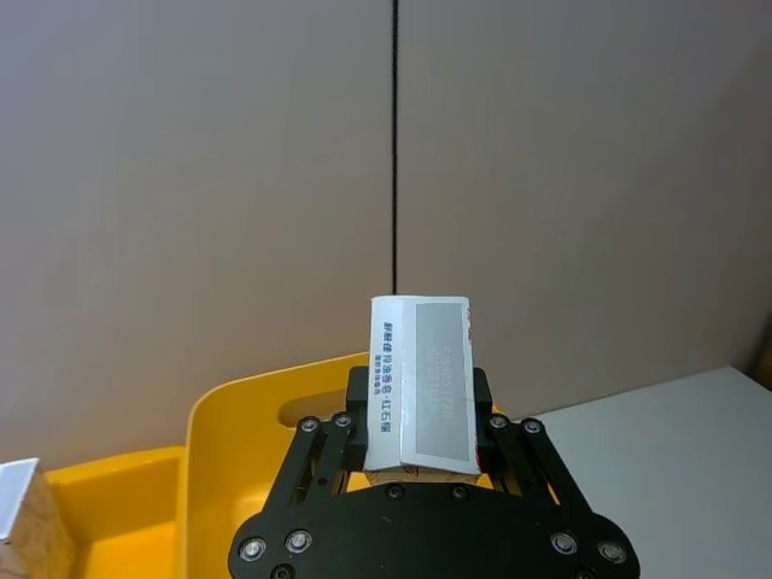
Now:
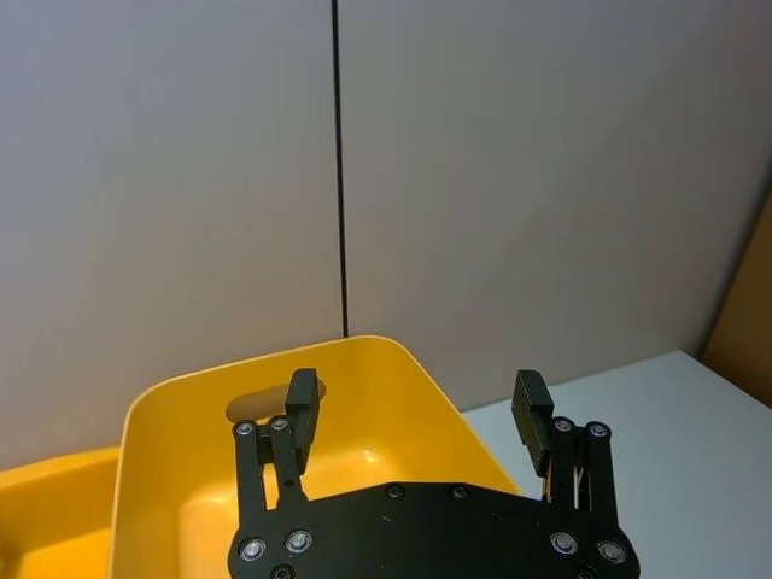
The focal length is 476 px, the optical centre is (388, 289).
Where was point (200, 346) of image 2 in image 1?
[257, 352]
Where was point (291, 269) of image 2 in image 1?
[345, 279]
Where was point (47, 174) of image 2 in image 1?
[128, 190]
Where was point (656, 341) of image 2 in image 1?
[704, 356]
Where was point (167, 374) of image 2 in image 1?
[225, 377]
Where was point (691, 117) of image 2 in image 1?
[746, 129]
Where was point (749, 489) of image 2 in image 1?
out of view
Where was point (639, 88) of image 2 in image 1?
[692, 101]
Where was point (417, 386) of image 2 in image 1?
hidden
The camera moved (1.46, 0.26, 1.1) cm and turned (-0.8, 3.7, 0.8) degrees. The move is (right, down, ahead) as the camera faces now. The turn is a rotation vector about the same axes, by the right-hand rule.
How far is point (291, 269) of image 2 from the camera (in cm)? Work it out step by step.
Same point in image 1: (345, 279)
Lens distortion: small
Corrected for the turn = (345, 279) rotated by (0.8, -3.7, -0.8) degrees = (314, 273)
Disparity in x = 314 - 291 = 23 px
Pixels from centre = 314 - 388 = -74 px
Depth = (focal length * move right - pixels from centre * move ahead) / disparity = (476 * 1.46 - (-74) * 1.1) / 23 = (694.96 - (-81.4)) / 23 = 776.36 / 23 = 33.8 cm
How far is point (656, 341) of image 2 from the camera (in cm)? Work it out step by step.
Same point in image 1: (704, 356)
Lens distortion: small
Corrected for the turn = (704, 356) rotated by (0.8, -3.7, -0.8) degrees = (662, 343)
Disparity in x = 662 - 656 = 6 px, too small to triangulate
Depth ~ 56.0 cm
